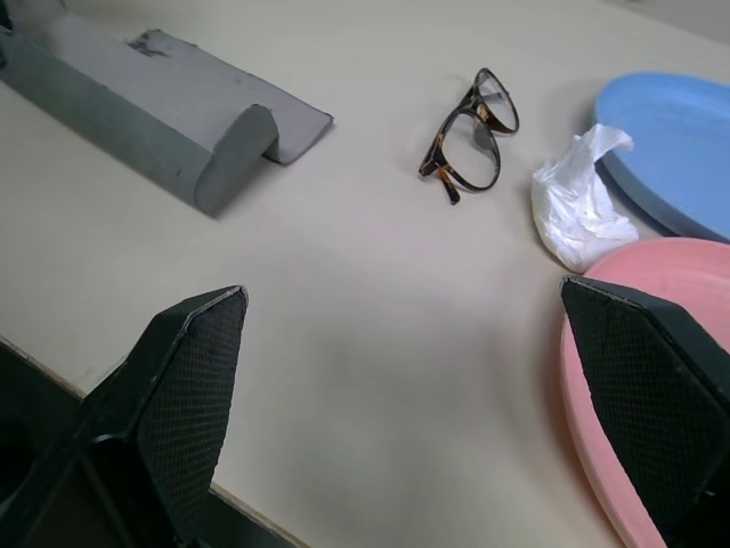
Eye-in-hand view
- pixel <607, 252> or pixel <447, 430> farther away: Pixel <607, 252>
- pixel <181, 521> compared to pixel <245, 230>, nearer: Pixel <181, 521>
- pixel <309, 460> camera depth: 16.9 centimetres
- depth of pixel <446, 449>: 17.9 centimetres
- pixel <335, 482> z-depth: 16.6 centimetres
